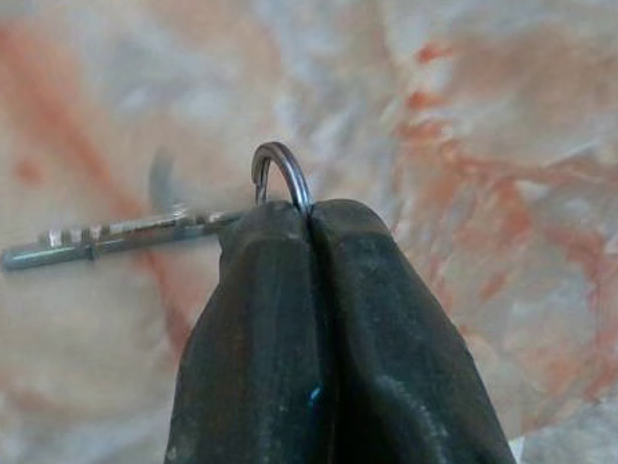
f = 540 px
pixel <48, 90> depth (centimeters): 21.1
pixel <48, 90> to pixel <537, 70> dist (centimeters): 24.1
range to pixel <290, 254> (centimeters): 7.0
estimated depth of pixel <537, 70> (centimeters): 29.4
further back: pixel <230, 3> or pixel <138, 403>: pixel <138, 403>
